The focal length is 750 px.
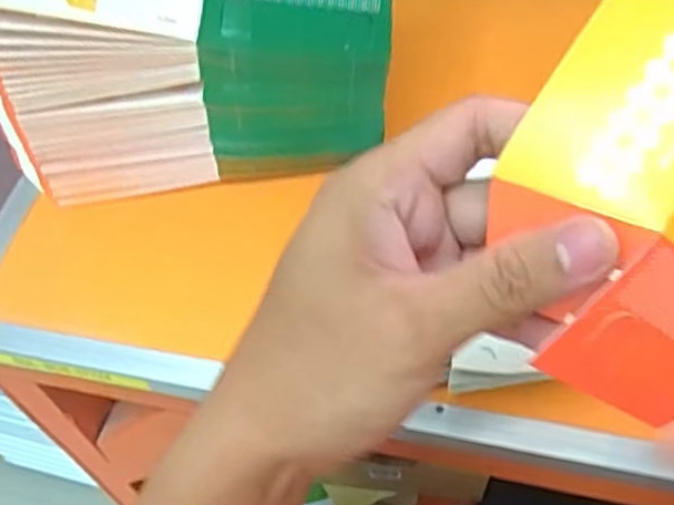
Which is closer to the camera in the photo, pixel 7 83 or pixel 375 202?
pixel 375 202

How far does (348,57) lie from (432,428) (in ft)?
0.692

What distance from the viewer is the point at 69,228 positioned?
514mm

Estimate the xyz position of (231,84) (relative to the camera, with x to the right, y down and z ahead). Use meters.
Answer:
(-0.059, -0.092, 0.452)

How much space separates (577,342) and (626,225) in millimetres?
33

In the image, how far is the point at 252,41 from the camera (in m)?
0.431

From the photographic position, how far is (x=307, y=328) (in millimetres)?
207

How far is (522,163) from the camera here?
0.704ft

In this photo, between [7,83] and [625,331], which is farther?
[7,83]

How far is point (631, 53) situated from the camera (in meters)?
0.205

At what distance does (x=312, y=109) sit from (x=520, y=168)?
260 mm

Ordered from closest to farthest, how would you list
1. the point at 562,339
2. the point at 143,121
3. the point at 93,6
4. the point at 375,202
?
the point at 562,339, the point at 375,202, the point at 93,6, the point at 143,121

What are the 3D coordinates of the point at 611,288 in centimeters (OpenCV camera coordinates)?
(7.3, 1.0, 19.7)

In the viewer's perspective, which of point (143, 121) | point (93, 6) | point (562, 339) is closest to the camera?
point (562, 339)

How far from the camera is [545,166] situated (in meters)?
0.212

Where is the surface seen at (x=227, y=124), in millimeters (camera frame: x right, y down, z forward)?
(-65, -74, 475)

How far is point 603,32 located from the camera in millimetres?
210

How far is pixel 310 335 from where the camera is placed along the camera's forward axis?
0.675 ft

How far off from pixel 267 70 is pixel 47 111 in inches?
5.22

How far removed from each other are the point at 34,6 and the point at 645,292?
1.143ft

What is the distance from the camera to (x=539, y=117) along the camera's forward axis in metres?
0.214

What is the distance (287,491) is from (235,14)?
0.274 m
